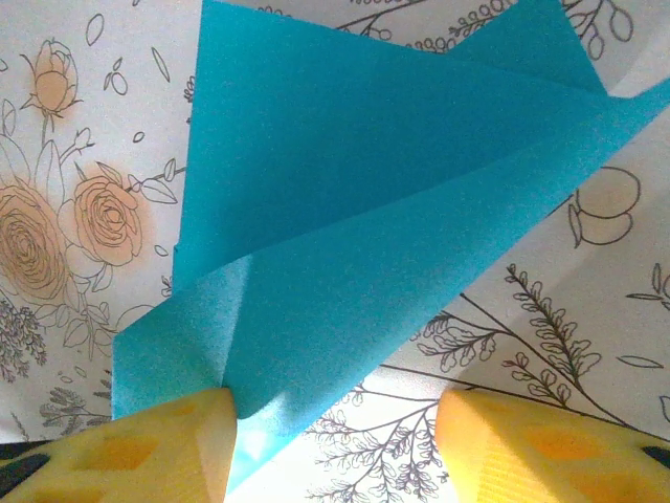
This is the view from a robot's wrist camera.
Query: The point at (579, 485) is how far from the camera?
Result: 5.6 centimetres.
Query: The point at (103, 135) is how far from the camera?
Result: 10.8 centimetres.
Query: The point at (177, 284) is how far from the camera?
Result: 10.9 centimetres.
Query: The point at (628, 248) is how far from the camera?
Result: 6.9 centimetres.
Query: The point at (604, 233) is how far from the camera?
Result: 7.0 centimetres.
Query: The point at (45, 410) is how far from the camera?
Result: 15.6 centimetres.
